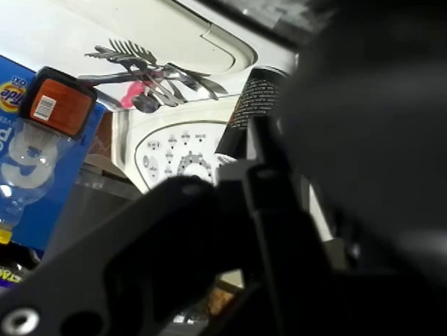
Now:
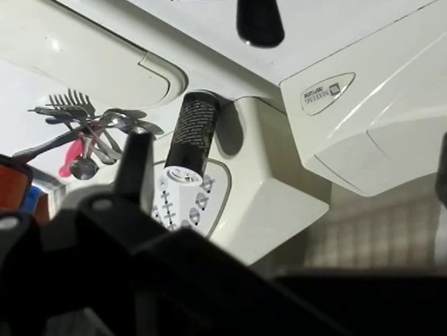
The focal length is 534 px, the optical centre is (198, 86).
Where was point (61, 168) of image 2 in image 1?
[123, 98]
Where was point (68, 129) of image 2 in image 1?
[128, 71]
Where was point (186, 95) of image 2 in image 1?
[254, 70]
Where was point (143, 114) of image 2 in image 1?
[206, 75]
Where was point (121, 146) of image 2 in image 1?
[182, 94]
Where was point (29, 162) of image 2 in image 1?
[94, 86]
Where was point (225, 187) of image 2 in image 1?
hidden
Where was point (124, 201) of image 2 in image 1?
on the gripper
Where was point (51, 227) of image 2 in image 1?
on the gripper
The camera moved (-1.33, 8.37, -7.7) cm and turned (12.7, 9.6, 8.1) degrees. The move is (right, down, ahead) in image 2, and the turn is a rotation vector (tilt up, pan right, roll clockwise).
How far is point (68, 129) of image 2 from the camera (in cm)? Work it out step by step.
Match in image 1: (128, 71)
Lens distortion: small
Corrected for the turn = (128, 71) rotated by (-12.7, -9.6, -8.1) degrees = (39, 210)
Parallax in y = 210 - 129 = 81 px
Pixels from centre = 210 - 86 = 124 px
Depth = (focal length * move down - pixels from centre * move ahead) / parallax = (534 * 8.37 - 124 * (-7.7)) / 81 = (4469.58 - (-954.8)) / 81 = 5424.38 / 81 = 67.0 cm
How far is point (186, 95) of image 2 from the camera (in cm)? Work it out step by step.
Match in image 1: (254, 70)
Lens distortion: small
Corrected for the turn = (254, 70) rotated by (-12.7, -9.6, -8.1) degrees = (170, 188)
Parallax in y = 188 - 95 = 93 px
Pixels from centre = 188 - 86 = 102 px
Depth = (focal length * move down - pixels from centre * move ahead) / parallax = (534 * 8.37 - 102 * (-7.7)) / 93 = (4469.58 - (-785.4)) / 93 = 5254.98 / 93 = 56.5 cm
